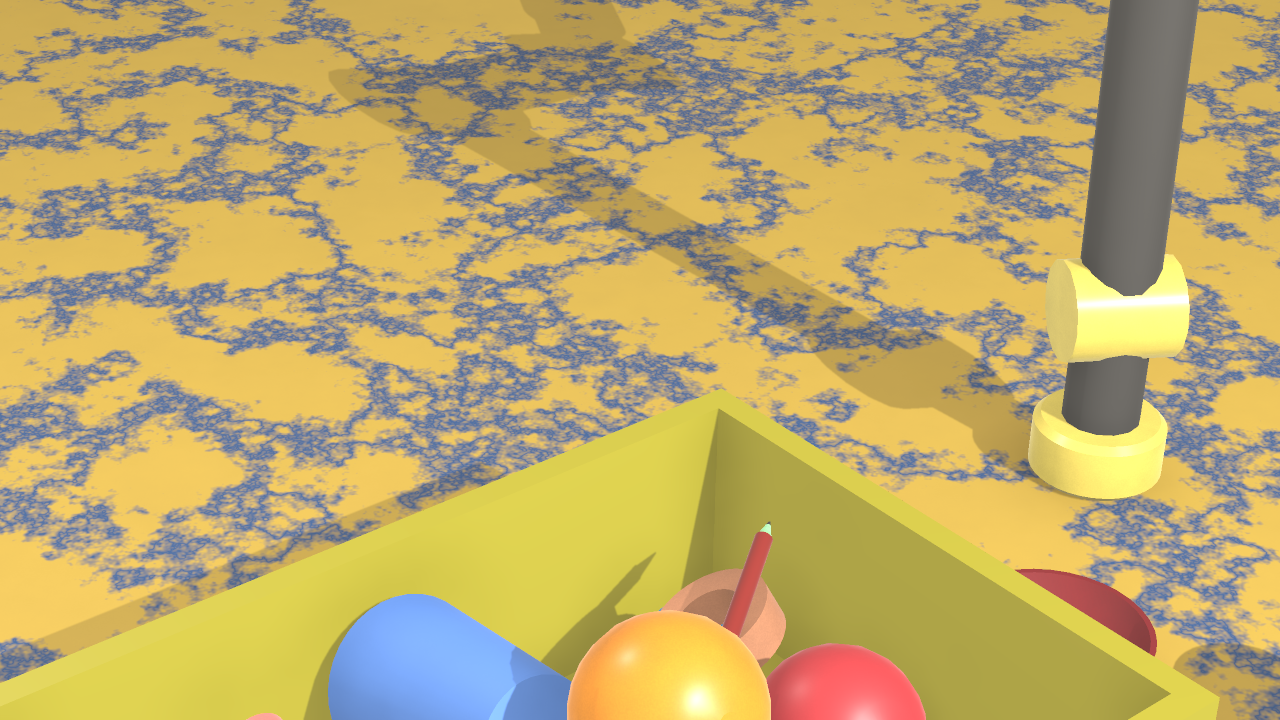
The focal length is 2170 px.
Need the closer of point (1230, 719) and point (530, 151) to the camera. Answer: Point (1230, 719)
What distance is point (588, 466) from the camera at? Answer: 39.2in
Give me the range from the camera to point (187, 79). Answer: 66.4in
